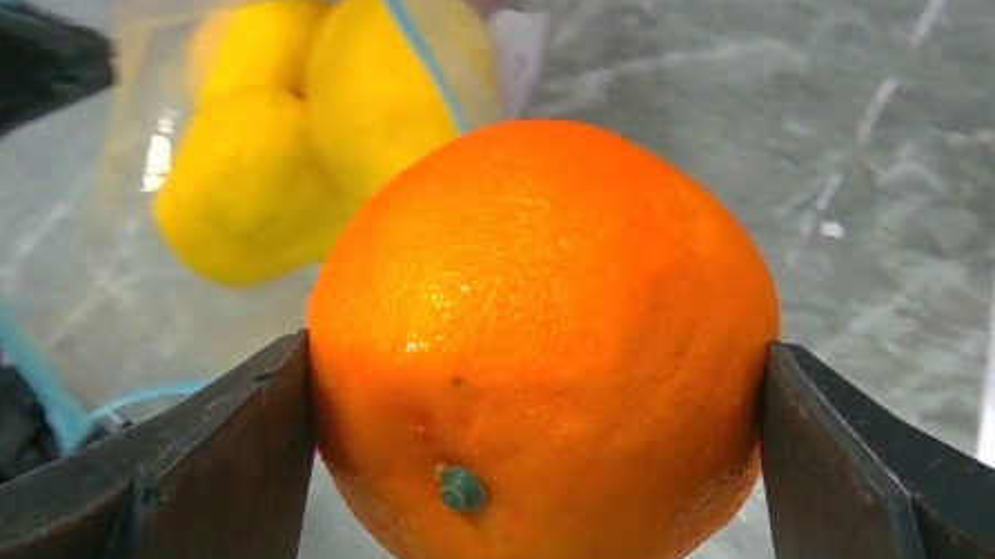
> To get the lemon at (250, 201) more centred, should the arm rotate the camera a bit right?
No.
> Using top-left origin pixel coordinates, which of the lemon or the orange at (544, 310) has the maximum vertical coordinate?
The orange.
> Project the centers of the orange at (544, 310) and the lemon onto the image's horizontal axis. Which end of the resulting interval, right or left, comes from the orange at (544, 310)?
Right.
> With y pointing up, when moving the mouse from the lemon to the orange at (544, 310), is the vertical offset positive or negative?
Negative.
